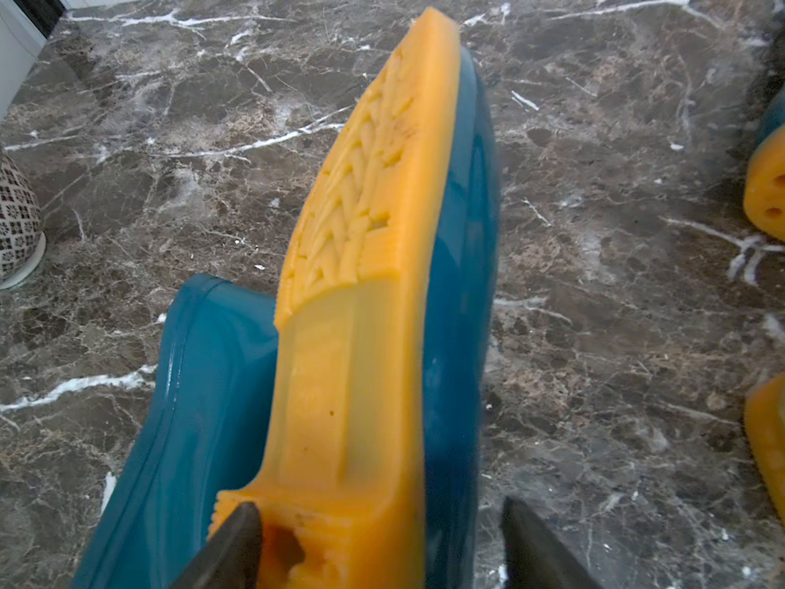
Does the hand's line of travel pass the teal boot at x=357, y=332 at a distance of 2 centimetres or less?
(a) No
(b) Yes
a
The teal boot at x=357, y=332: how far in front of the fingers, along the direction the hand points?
12 millimetres.
